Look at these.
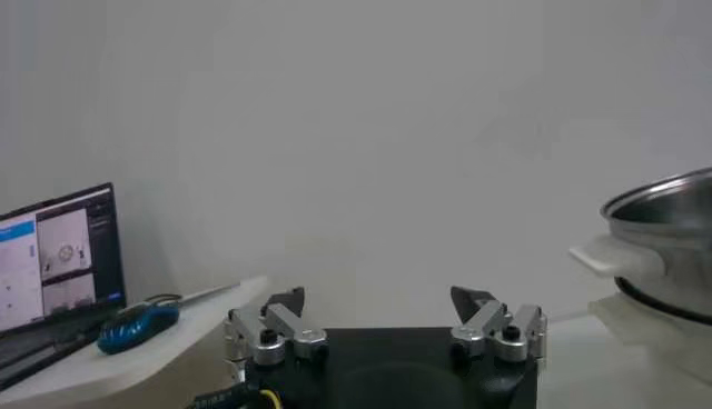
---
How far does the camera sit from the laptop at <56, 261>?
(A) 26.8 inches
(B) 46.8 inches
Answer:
A
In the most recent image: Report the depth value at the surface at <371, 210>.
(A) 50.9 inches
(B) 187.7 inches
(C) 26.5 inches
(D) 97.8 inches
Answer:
C
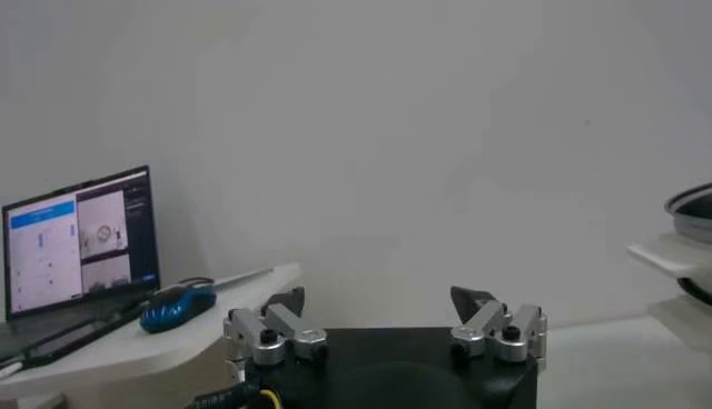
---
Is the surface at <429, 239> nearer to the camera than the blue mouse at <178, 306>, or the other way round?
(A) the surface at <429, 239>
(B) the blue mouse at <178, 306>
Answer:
B
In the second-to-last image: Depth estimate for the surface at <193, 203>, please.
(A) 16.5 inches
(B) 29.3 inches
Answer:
B
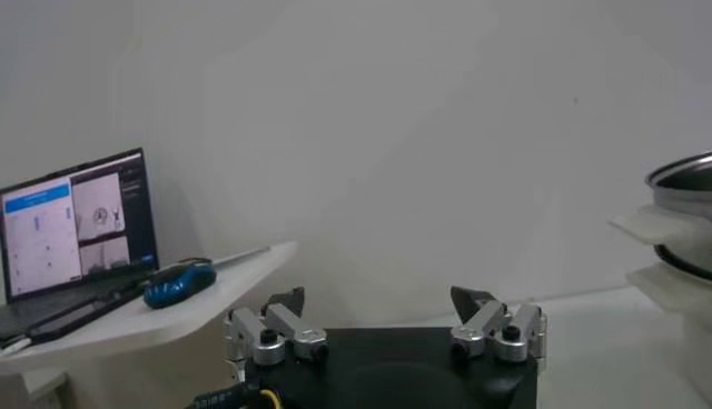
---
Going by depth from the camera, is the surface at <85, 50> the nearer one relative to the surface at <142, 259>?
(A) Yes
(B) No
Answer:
B
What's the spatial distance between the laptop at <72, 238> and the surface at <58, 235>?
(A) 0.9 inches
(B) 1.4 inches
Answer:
B
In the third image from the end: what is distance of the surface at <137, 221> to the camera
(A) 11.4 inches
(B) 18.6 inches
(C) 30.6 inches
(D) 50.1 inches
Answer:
C
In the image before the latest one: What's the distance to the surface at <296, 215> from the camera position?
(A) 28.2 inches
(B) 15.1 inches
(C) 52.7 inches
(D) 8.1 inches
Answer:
A
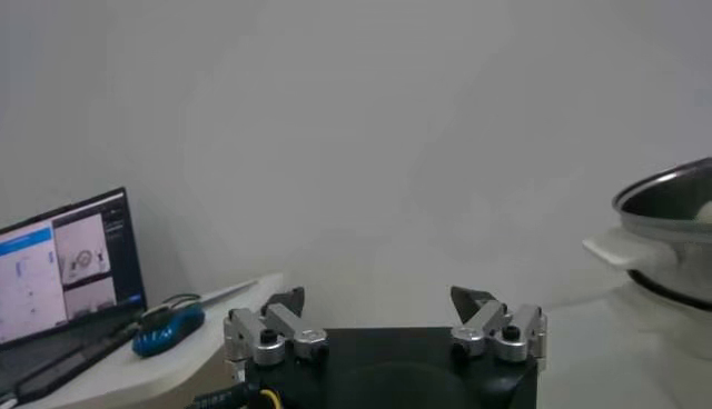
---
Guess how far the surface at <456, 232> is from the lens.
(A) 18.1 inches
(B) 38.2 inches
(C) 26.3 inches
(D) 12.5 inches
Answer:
C
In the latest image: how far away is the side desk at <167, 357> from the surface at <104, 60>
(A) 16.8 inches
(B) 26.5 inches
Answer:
B
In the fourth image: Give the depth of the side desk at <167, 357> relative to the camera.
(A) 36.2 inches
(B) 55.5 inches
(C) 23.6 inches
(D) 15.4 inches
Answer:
D
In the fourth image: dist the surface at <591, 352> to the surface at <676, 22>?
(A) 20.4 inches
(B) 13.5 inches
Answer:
A
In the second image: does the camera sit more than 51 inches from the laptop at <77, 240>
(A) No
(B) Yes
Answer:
A
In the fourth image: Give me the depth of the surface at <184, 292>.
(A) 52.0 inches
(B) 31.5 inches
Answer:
B
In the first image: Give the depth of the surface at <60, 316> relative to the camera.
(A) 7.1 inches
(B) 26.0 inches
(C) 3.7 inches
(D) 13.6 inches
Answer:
B
